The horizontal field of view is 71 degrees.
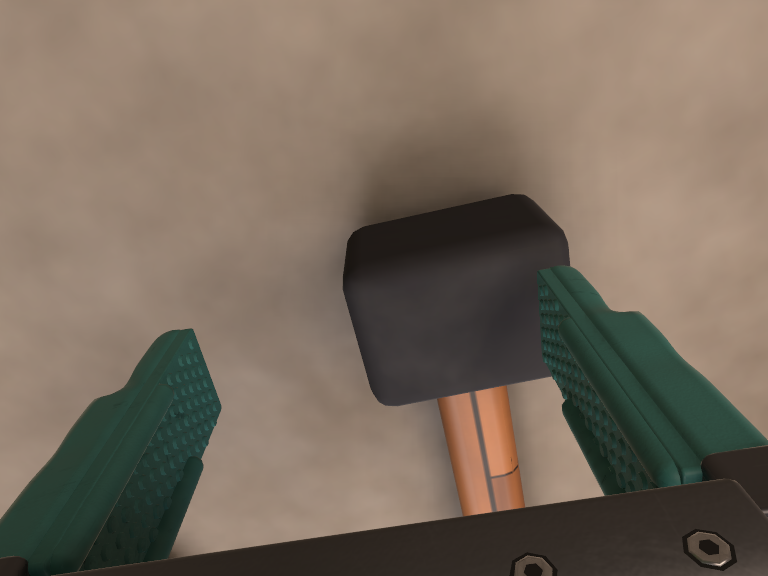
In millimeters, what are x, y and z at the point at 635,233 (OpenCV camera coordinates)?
(103, -22, 222)

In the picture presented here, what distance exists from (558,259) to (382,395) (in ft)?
0.236

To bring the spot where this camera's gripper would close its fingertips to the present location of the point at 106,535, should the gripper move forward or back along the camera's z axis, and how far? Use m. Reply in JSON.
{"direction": "back", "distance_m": 0.055}

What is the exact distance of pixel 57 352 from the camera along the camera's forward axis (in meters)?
0.241

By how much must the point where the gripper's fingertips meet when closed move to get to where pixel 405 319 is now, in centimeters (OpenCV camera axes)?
(1.0, -0.5, 1.6)

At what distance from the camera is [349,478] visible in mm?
275

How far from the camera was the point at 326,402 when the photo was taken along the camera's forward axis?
10.03 inches

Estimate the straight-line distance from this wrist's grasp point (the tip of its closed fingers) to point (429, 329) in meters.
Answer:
0.025

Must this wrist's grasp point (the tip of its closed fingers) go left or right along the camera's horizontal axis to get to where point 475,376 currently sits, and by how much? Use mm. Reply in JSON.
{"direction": "right", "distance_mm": 34}

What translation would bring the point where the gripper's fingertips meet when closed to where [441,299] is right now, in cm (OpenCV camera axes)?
(2.1, -1.2, 1.4)

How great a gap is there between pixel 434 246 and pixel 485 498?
0.136 meters

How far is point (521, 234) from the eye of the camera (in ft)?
0.533

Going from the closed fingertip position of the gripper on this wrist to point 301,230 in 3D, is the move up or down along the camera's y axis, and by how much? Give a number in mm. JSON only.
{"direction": "up", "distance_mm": 39}

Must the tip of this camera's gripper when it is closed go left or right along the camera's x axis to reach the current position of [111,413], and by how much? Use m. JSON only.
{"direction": "left", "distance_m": 0.054}

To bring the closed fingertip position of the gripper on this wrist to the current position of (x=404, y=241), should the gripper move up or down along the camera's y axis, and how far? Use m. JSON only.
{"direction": "up", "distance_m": 0.030}

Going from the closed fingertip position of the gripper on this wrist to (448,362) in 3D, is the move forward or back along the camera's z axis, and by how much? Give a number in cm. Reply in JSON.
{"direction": "forward", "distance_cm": 2.3}

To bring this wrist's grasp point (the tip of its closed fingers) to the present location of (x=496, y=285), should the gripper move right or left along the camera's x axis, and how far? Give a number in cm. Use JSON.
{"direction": "right", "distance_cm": 3.8}

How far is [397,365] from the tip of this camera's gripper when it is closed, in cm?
2.7

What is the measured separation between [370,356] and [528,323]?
0.051 meters

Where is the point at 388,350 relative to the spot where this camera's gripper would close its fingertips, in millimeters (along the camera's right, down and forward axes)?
(5, 5, 21)
